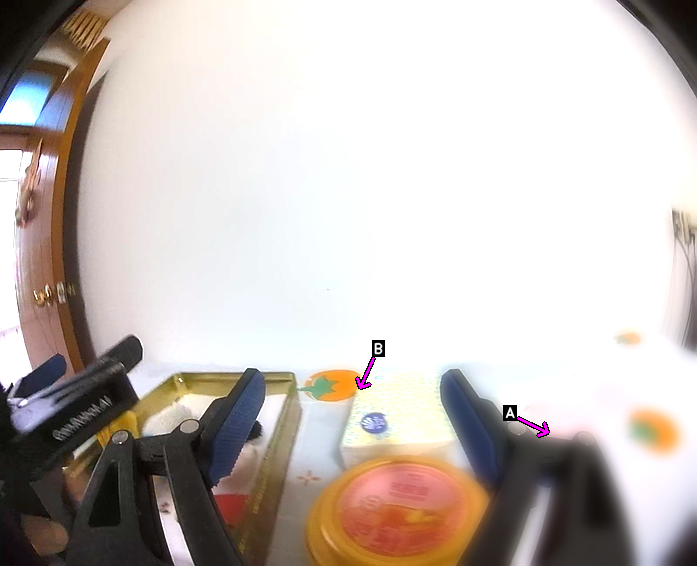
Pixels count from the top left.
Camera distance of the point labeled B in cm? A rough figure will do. approx. 27 cm
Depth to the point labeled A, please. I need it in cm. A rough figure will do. approx. 19 cm
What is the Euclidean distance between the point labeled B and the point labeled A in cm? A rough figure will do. approx. 20 cm
